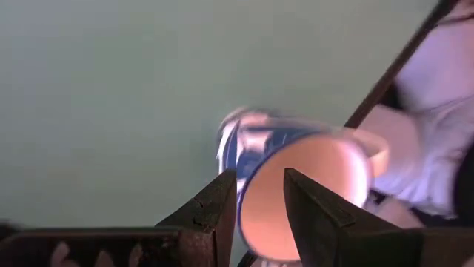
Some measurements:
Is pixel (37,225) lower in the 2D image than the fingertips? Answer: yes
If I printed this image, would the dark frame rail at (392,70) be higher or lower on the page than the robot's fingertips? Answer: higher
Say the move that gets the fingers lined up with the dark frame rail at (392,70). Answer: right 0.163 m / up 0.033 m
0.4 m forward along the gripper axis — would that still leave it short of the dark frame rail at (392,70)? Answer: no
